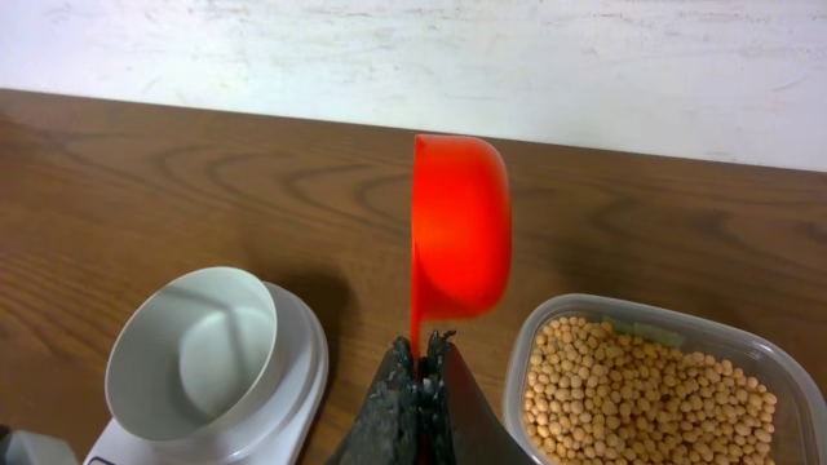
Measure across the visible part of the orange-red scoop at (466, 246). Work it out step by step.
Physical size ≈ 2.3 cm
Endpoints: (413, 245), (509, 247)
Size in the image = √((509 - 413)² + (247 - 245)²) = 96 px
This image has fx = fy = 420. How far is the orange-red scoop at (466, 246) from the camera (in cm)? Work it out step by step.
Depth = focal length × physical size / size in the image = 420 × 2.3 / 96 = 10.1 cm
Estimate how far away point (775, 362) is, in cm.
23.6
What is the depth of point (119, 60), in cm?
57.3
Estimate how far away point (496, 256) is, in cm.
9.8
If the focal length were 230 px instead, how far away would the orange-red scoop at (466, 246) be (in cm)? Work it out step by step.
Depth = focal length × physical size / size in the image = 230 × 2.3 / 96 = 5.5 cm
